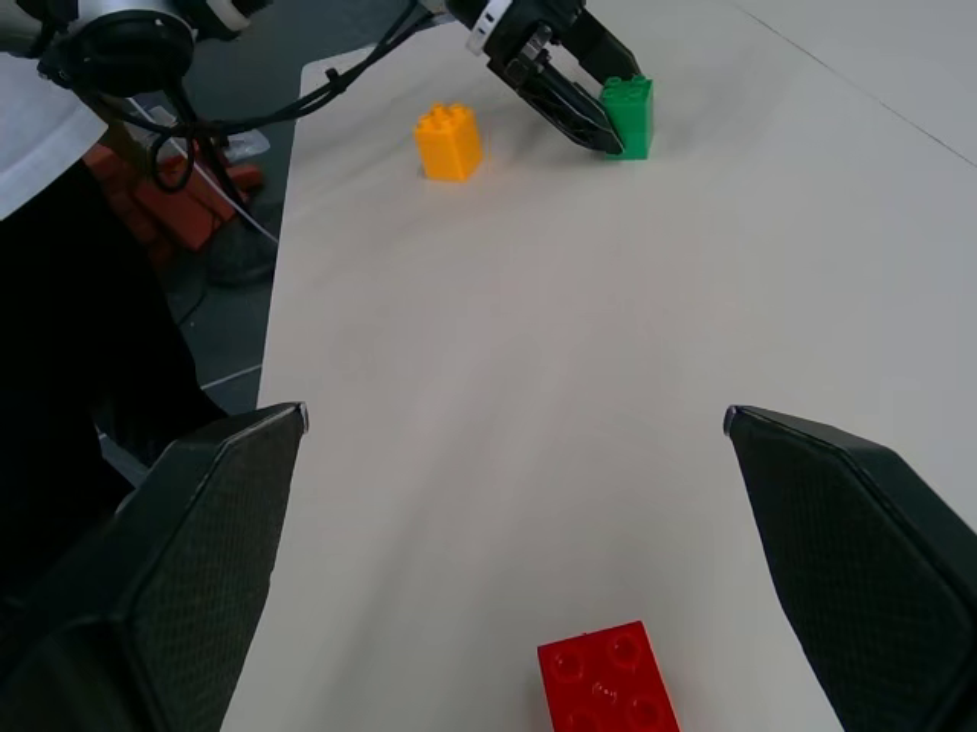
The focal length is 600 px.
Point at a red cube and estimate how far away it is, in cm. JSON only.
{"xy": [612, 680], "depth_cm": 15.4}
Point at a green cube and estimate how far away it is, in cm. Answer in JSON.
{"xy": [628, 119], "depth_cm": 35.9}
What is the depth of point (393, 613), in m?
0.212
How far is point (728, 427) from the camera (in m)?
0.102
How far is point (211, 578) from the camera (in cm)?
6.6
